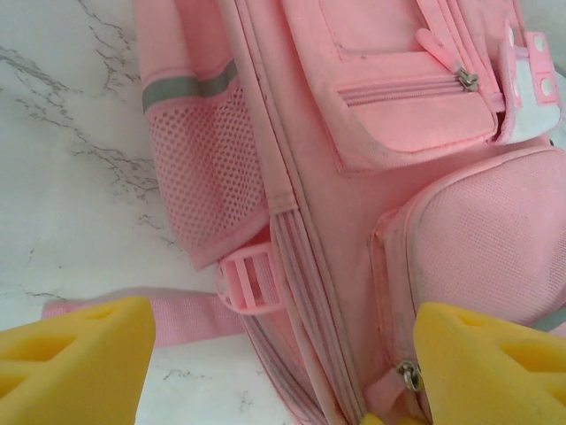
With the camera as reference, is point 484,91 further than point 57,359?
Yes

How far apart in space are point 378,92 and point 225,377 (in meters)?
0.180

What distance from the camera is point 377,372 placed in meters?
0.142

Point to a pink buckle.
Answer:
(249, 278)

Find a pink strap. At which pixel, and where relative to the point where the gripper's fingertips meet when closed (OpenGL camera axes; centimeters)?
[191,316], offset (-5.4, -2.6, -10.9)

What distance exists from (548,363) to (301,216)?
83 mm

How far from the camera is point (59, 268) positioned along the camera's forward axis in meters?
0.172

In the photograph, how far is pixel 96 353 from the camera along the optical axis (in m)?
0.068

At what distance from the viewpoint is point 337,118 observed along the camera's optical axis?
143 millimetres

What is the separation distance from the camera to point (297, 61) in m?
0.144

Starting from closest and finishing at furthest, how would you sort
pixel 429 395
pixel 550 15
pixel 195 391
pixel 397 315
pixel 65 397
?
pixel 65 397
pixel 429 395
pixel 397 315
pixel 195 391
pixel 550 15

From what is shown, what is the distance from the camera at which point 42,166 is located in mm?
172

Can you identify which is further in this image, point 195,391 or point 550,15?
point 550,15

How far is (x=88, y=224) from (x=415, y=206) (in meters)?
0.162

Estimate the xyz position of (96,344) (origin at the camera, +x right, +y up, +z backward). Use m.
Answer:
(-0.036, -0.026, -0.068)

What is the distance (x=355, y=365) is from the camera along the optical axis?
0.446 ft

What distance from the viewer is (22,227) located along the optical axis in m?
0.166

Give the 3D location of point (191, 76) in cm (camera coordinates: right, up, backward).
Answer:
(-3.9, 5.9, -15.0)

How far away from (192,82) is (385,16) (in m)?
0.106
